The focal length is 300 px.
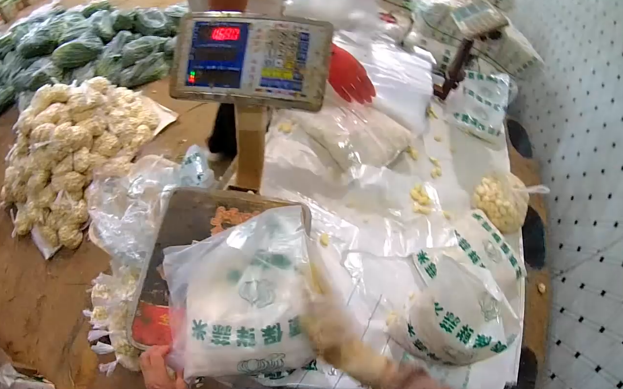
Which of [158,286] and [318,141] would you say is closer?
[158,286]

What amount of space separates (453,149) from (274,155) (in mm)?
552

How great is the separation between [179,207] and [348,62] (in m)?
0.489

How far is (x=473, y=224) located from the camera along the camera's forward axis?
0.670 meters

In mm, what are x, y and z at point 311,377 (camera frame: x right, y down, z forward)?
(7, 337, 484)

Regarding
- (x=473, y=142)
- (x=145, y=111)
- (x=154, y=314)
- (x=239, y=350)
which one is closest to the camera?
(x=239, y=350)

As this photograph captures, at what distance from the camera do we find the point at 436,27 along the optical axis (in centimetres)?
106.8

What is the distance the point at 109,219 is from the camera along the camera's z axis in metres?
0.877

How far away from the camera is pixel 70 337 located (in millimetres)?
928

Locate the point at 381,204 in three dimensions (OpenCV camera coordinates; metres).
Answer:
(0.168, 0.022, 0.707)

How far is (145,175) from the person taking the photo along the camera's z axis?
3.451 feet

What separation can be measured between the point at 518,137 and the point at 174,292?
1.274 m

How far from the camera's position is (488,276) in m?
0.451

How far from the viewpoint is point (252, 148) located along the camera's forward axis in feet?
1.998

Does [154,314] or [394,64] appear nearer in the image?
[154,314]

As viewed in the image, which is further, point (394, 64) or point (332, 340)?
point (394, 64)

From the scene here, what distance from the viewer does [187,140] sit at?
1.649m

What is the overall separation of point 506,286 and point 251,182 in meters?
0.642

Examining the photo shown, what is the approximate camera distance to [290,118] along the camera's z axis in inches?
33.64

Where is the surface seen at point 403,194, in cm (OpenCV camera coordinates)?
(23.6, -0.4, 74.7)

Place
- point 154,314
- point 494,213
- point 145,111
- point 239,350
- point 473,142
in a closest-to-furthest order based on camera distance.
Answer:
point 239,350 → point 154,314 → point 494,213 → point 473,142 → point 145,111

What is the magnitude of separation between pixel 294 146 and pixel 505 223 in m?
0.610

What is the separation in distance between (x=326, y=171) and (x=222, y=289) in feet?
1.394
